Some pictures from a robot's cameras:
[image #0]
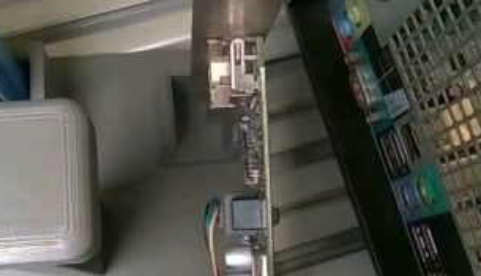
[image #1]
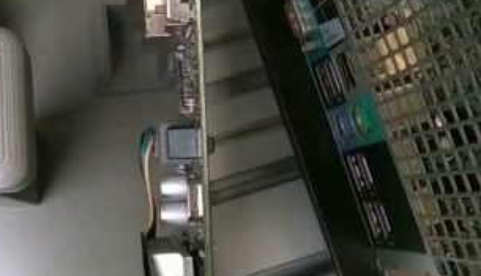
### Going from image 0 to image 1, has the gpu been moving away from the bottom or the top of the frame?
The bottom.

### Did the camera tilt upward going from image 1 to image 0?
Yes.

